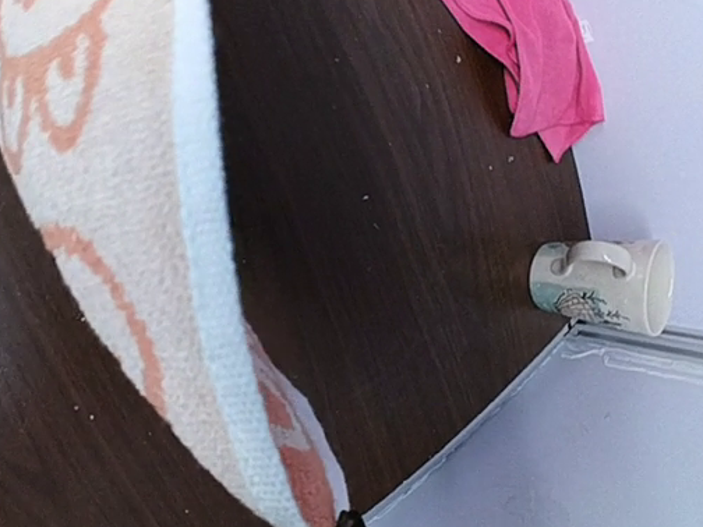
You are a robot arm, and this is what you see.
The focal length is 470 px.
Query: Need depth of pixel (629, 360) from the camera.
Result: Its depth is about 20.7 in.
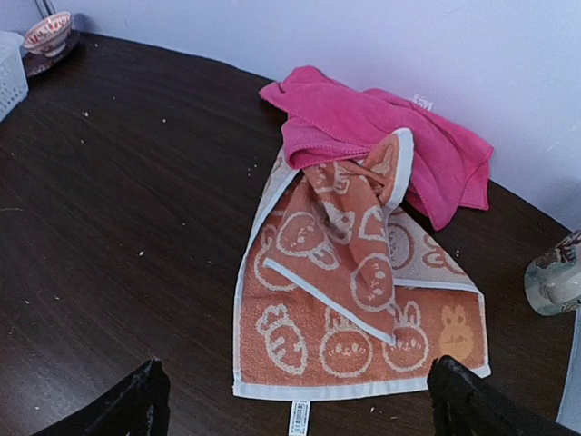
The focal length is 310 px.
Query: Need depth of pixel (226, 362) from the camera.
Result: Its depth is about 9.6 in.
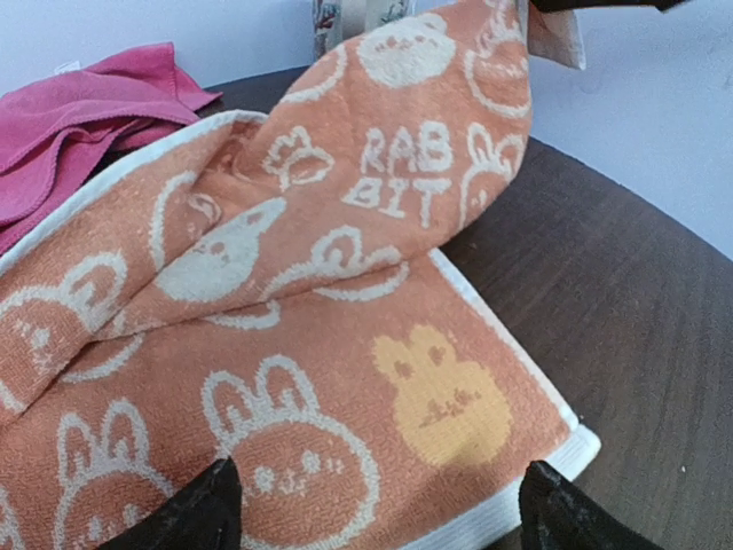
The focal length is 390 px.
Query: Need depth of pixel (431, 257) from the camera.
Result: Its depth is about 7.0 in.
